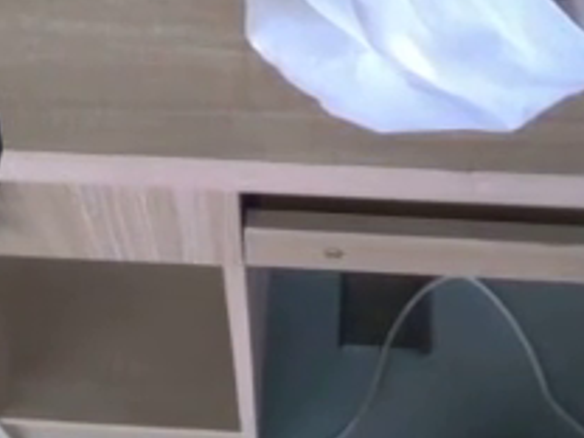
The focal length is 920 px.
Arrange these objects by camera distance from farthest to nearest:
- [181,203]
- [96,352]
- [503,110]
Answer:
1. [96,352]
2. [181,203]
3. [503,110]

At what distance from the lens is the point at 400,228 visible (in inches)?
21.30

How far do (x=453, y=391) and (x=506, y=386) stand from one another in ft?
0.208

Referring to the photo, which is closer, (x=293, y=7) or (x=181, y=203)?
(x=293, y=7)

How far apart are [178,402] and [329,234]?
0.489m

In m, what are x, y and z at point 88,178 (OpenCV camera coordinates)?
(-0.101, -0.020, 0.453)

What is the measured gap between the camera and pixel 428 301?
1.164m

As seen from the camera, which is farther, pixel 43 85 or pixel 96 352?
pixel 96 352

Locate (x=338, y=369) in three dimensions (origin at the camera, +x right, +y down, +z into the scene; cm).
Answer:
(5.2, 17.8, 111.7)

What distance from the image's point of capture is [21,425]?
38.45 inches

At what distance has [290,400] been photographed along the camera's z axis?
1.095 m

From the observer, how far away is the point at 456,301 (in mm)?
1166

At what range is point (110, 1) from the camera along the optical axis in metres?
0.492

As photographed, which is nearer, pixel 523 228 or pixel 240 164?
pixel 240 164

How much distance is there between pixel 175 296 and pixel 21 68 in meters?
0.588

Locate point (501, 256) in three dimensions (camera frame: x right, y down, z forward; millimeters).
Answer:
(122, 22, 556)

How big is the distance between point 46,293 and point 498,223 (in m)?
0.626

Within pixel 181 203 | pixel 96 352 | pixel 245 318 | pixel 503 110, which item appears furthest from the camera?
pixel 96 352

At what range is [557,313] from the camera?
1163 millimetres

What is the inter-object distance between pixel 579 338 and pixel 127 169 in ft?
2.734

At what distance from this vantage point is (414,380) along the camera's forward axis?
1.112 m

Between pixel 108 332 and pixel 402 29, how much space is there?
2.263ft

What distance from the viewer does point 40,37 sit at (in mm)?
477
